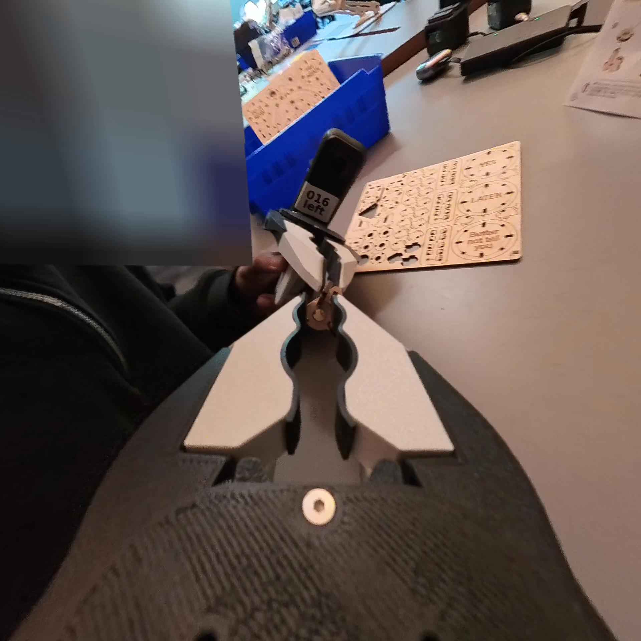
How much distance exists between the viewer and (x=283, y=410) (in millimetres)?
72

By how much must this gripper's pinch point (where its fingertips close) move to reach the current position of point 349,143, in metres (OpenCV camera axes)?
(0.026, -0.145, 0.089)

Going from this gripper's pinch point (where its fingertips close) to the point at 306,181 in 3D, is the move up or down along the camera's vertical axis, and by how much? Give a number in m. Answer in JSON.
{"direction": "up", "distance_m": 0.123}

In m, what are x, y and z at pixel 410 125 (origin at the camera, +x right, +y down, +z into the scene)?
(0.150, -0.326, 0.450)

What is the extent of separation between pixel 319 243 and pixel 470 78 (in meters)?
0.45

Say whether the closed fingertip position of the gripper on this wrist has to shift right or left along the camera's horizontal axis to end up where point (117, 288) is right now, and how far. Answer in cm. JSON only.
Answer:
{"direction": "left", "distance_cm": 18.9}

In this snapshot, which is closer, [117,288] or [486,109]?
[117,288]

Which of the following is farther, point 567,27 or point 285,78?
point 285,78

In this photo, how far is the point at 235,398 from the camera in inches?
2.98

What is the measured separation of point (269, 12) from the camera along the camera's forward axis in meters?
1.70

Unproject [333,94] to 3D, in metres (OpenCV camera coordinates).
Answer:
(0.019, -0.334, 0.398)

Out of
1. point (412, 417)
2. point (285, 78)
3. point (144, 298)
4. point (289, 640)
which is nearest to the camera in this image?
point (289, 640)

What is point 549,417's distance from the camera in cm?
16.5

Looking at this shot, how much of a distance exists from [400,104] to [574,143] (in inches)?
13.73

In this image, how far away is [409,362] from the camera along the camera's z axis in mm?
89

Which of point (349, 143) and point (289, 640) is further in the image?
point (349, 143)

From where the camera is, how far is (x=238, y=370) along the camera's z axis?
85mm

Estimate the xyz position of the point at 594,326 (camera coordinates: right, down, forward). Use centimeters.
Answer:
(18.3, 0.4, 17.9)

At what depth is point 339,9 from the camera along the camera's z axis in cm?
88.1

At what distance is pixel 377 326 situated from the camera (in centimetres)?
10.6

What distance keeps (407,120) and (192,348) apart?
0.50m

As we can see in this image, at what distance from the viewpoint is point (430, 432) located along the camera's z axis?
6.7 cm

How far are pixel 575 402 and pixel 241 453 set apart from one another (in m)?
0.20

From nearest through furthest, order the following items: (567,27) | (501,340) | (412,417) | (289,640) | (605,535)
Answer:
(289,640) → (412,417) → (605,535) → (501,340) → (567,27)

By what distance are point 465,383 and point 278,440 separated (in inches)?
6.81

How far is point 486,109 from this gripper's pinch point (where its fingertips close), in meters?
0.42
